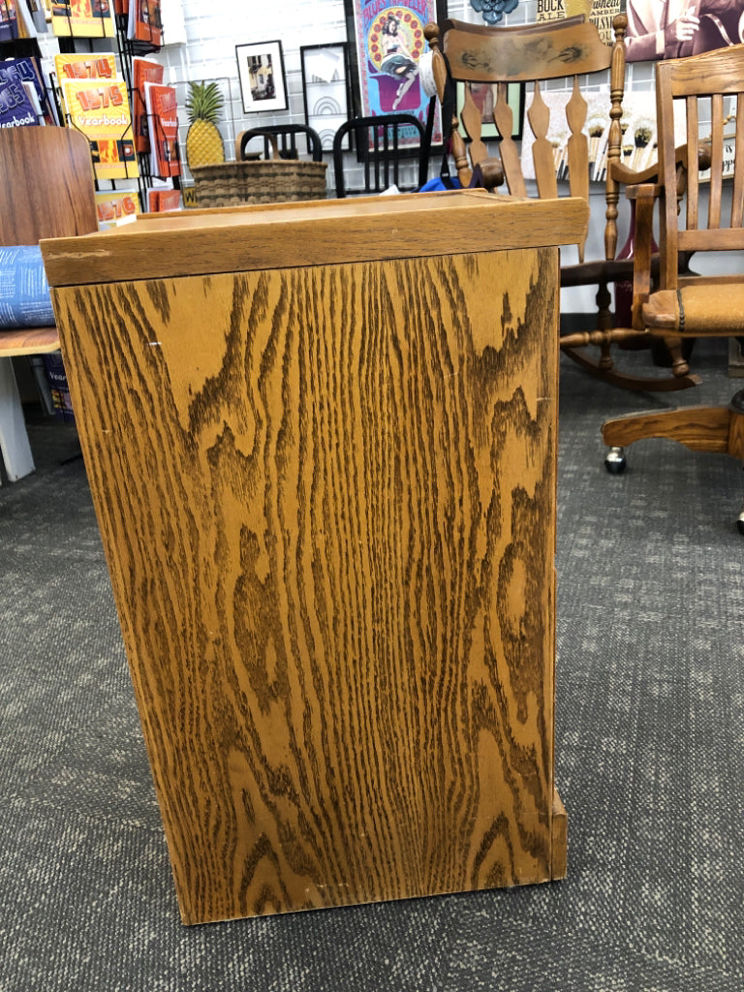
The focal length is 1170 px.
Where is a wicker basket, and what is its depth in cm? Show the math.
Pixel: (259, 181)
Opposite edges: (197, 186), (325, 177)
Span in pixels = sqrt((325 - 197)^2 + (186 - 177)^2) = 128 px
True span ≈ 35.0 cm
Depth = focal length * true span / span in pixels = 1170 * 35.0 / 128 = 319.9 cm
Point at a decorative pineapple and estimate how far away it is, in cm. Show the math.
Pixel: (203, 125)
Opposite edges: (203, 82), (204, 165)
Span in pixels = sqrt((204 - 203)^2 + (165 - 82)^2) = 83 px
True span ≈ 26.2 cm
Depth = focal length * true span / span in pixels = 1170 * 26.2 / 83 = 369.3 cm
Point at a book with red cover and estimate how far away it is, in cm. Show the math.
Pixel: (163, 129)
Opposite edges: (158, 83), (167, 176)
Span in pixels = sqrt((167 - 158)^2 + (176 - 83)^2) = 93 px
True span ≈ 28.8 cm
Depth = focal length * true span / span in pixels = 1170 * 28.8 / 93 = 362.3 cm
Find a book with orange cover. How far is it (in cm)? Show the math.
Pixel: (104, 124)
Opposite edges: (85, 79), (125, 177)
Span in pixels = sqrt((125 - 85)^2 + (177 - 79)^2) = 106 px
True span ≈ 27.9 cm
Depth = focal length * true span / span in pixels = 1170 * 27.9 / 106 = 308.0 cm
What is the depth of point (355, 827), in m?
1.751
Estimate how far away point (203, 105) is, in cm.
369.7
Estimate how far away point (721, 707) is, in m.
1.987
